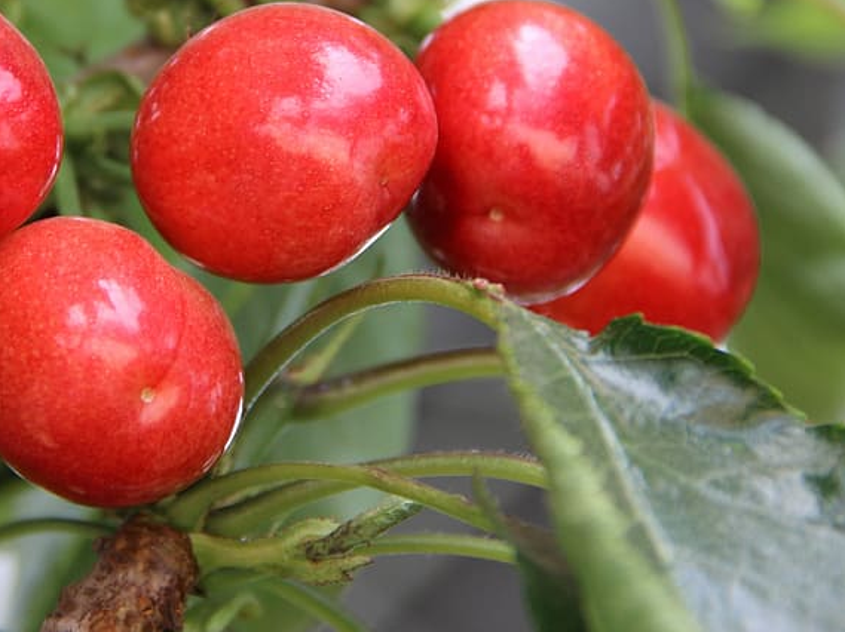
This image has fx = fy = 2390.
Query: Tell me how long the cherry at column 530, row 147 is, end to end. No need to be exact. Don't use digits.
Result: Two centimetres
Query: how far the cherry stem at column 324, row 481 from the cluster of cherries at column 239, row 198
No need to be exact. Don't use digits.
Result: Two centimetres
